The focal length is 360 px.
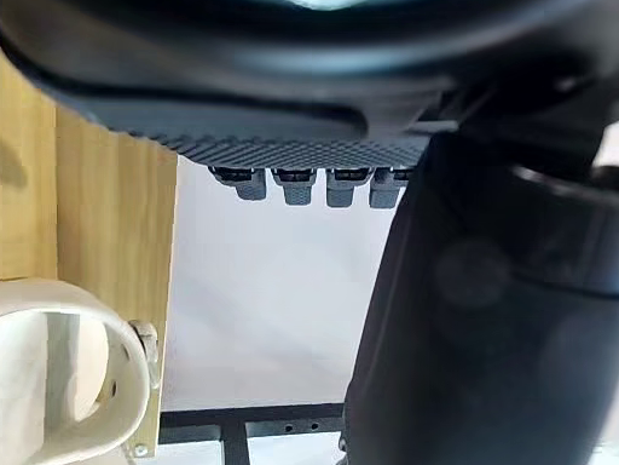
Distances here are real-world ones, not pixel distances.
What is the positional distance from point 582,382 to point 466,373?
0.015m

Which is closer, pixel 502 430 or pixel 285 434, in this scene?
pixel 502 430

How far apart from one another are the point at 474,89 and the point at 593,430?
5.0 centimetres

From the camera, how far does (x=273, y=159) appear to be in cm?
8.2

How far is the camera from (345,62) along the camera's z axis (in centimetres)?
4.4

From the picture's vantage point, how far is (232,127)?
2.50 inches

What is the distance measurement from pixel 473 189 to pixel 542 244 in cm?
1.1

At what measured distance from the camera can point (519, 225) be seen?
46mm

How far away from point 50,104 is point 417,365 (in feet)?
0.644

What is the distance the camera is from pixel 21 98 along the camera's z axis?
160mm

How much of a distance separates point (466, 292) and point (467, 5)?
0.035m

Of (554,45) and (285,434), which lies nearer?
(554,45)

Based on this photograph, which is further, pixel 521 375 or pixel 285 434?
pixel 285 434

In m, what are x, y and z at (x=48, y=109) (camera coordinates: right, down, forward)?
(-0.119, -0.056, 0.172)

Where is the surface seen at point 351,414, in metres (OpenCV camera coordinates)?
(0.008, 0.035, 0.067)

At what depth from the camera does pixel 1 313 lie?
5.49 inches

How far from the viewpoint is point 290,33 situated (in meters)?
0.043

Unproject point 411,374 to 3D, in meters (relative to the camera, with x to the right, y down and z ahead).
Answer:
(0.016, 0.022, 0.054)

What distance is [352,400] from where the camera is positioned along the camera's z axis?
0.069 metres

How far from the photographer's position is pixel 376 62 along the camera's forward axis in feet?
0.144

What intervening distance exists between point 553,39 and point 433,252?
0.096ft
